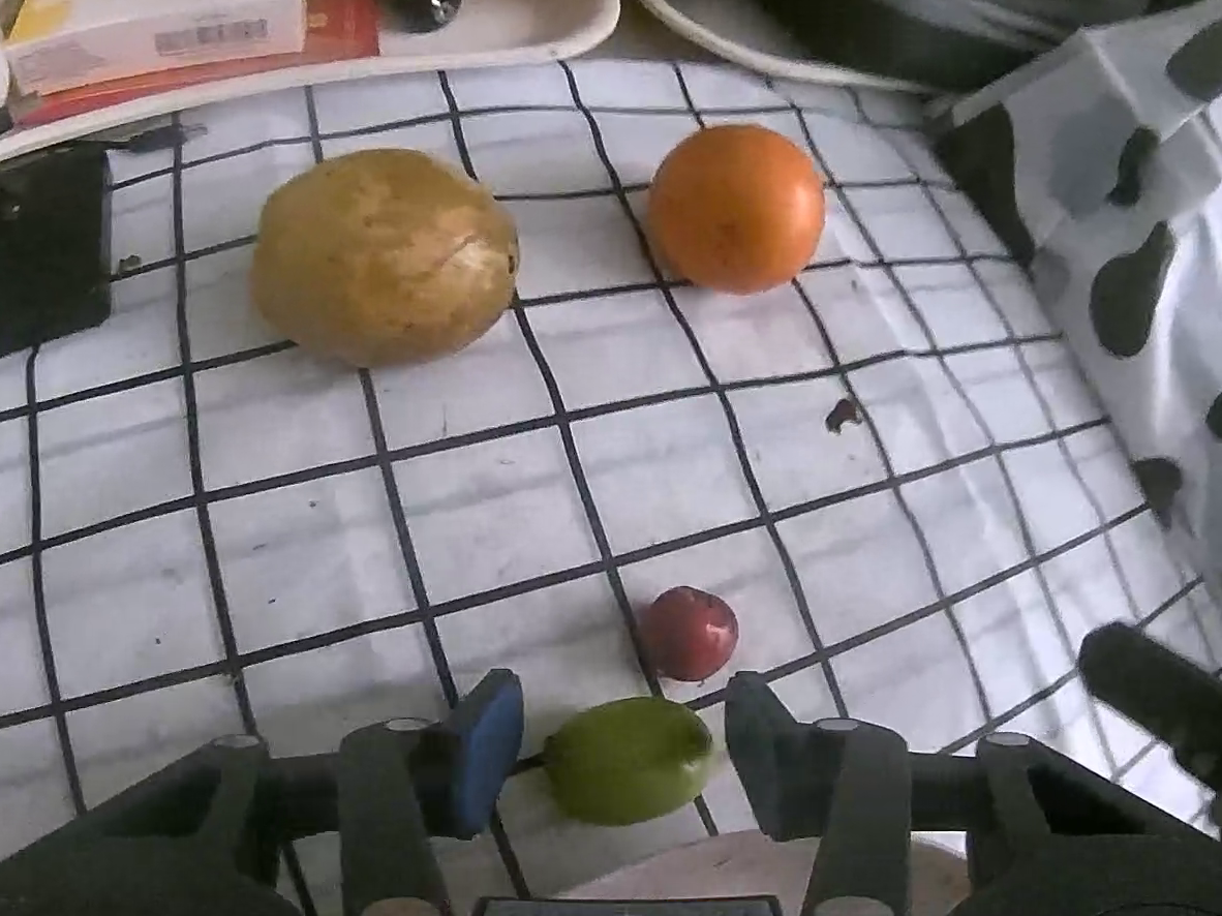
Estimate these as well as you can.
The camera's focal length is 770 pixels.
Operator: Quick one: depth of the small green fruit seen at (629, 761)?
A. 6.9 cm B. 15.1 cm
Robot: B.
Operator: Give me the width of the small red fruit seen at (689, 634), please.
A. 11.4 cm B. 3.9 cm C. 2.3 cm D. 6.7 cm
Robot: C.
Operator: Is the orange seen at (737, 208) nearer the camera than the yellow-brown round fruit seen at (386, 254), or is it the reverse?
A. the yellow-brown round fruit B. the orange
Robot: A.
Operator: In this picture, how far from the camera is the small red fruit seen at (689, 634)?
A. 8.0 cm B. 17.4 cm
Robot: B.
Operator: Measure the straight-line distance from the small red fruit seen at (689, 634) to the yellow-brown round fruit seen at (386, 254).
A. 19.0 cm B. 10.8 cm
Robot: B.
